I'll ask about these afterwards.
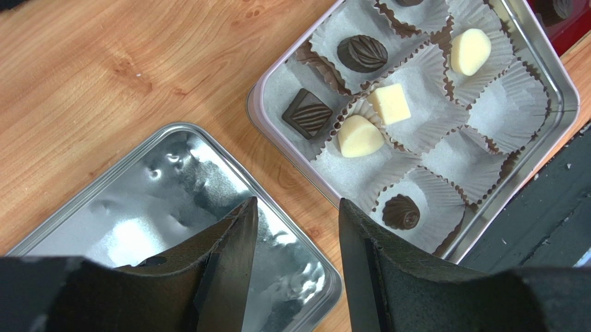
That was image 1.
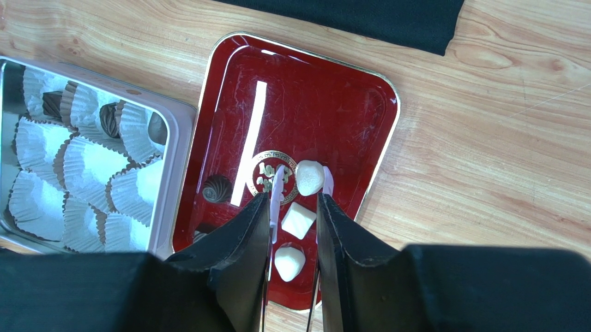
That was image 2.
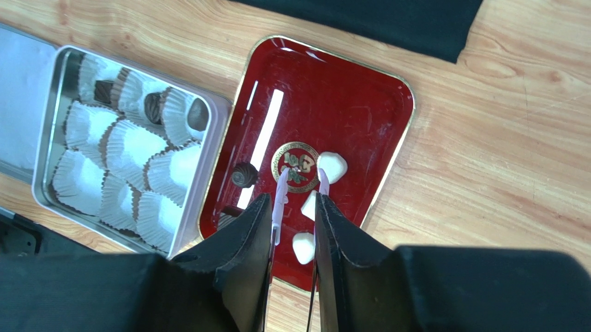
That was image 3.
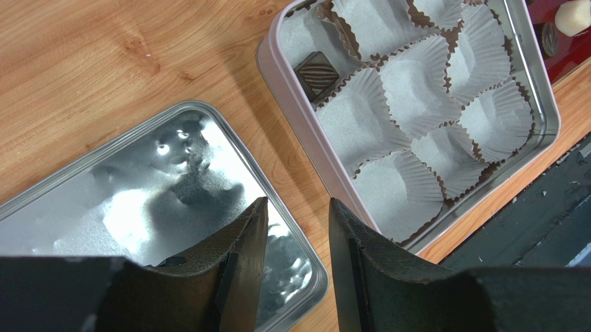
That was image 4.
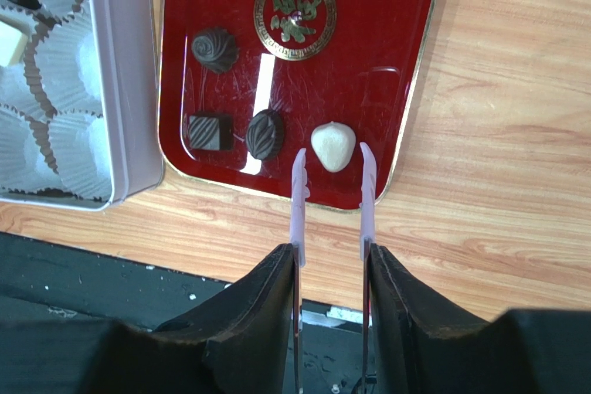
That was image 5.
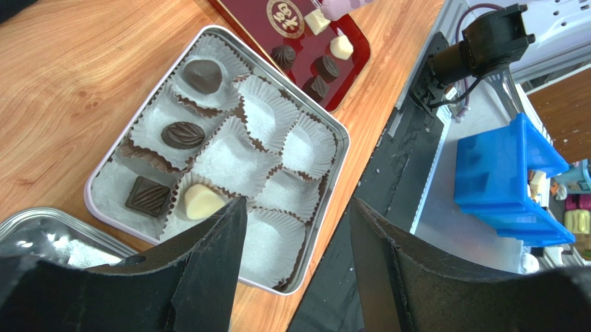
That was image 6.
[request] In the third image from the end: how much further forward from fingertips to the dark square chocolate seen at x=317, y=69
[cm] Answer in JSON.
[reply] {"value_cm": 10.5}
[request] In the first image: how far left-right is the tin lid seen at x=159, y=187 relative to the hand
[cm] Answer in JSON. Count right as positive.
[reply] {"right_cm": -9.4}
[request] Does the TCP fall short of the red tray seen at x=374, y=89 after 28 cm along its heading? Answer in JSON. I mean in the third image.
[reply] {"value": false}
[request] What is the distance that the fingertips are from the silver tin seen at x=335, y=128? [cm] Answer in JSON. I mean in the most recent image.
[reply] {"value_cm": 20.1}
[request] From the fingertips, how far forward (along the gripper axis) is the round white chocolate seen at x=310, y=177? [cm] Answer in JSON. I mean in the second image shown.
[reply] {"value_cm": 8.0}
